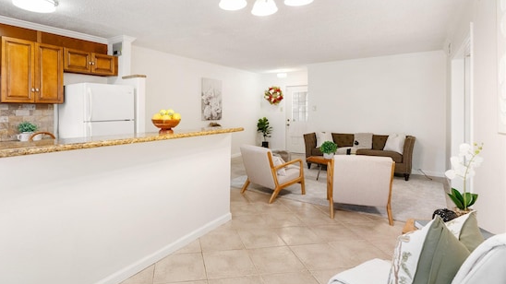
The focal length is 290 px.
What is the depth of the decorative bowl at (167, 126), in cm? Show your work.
Opposite edges: (151, 122), (180, 122)
Real size ≈ 27.4 cm
Size in the image = 180 − 151 = 29 px
Depth = focal length × real size / size in the image = 290 × 27.4 / 29 = 274.0 cm
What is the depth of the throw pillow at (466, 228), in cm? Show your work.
Opposite edges: (455, 217), (472, 251)
Real size ≈ 15.4 cm
Size in the image = √((472 − 455)² + (251 − 217)²) = 38 px
Depth = focal length × real size / size in the image = 290 × 15.4 / 38 = 117.5 cm
